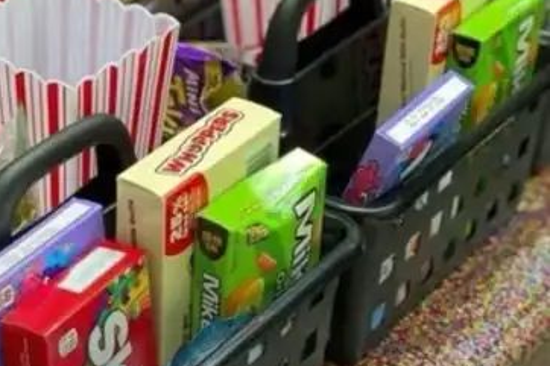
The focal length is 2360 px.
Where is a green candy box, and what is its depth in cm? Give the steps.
Position in the image: (259, 239)
Edge pixels: (193, 333), (316, 157)
Span in pixels = √((316 - 193)² + (333 - 157)²) = 215 px
True span ≈ 11.1 cm
Distance from the camera = focal length × true span / span in pixels = 2360 × 11.1 / 215 = 121.8 cm
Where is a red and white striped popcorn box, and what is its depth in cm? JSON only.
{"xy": [56, 73], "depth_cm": 134.6}
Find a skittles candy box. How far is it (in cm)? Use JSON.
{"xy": [79, 354], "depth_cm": 114.0}
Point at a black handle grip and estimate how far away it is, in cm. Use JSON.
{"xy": [38, 169], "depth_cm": 118.0}
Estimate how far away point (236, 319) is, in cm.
121.1
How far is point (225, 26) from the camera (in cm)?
150.7
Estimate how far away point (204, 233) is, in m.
1.200
